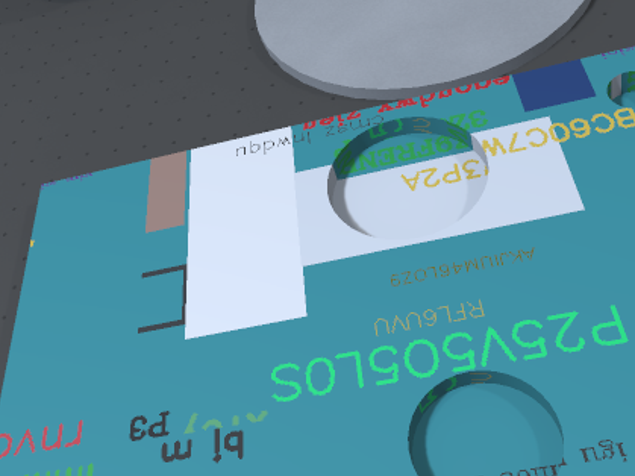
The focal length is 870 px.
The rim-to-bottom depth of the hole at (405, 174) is 0.6 centimeters.
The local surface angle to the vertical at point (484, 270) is 90 degrees.
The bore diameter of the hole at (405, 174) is 3.7 centimeters.
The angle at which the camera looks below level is 50 degrees.
